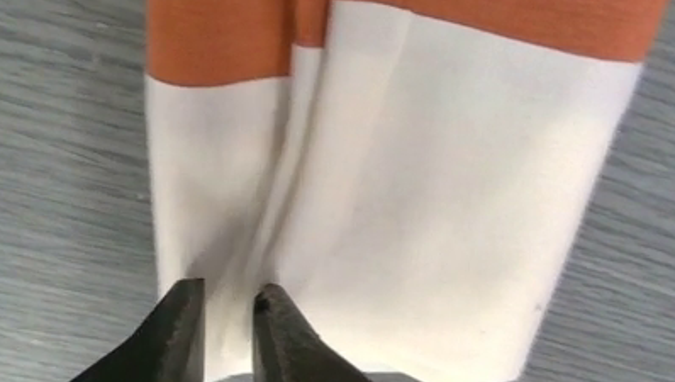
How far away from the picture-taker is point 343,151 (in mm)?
138

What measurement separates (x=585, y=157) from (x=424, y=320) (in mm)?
46

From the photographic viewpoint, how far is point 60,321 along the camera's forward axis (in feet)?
0.51

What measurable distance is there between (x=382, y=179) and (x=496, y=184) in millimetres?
21

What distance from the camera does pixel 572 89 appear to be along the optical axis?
13.6 centimetres

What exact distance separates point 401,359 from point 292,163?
0.05m

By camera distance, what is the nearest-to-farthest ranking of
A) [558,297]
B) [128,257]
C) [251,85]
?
[251,85] → [128,257] → [558,297]

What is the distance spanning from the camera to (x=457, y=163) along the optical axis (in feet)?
0.47

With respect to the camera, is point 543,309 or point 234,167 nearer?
point 234,167

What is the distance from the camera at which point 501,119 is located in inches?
5.46

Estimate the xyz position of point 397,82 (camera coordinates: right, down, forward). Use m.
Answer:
(0.010, -0.019, 0.134)

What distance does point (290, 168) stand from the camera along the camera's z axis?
0.14m

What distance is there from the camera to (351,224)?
147 mm

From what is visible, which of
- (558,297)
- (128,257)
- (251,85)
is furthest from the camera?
(558,297)

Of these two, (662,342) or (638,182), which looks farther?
(662,342)

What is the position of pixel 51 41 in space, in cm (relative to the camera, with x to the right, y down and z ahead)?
(-5.1, -2.7, 12.7)

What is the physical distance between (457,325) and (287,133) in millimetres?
57

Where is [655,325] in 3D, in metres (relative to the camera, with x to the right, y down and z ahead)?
(0.075, 0.032, 0.185)

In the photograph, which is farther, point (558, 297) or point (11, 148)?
point (558, 297)

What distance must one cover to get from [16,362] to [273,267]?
0.217ft

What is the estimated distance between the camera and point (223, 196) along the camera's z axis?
0.14m

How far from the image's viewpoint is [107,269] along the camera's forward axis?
15.1 cm

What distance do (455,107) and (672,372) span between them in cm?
10.4
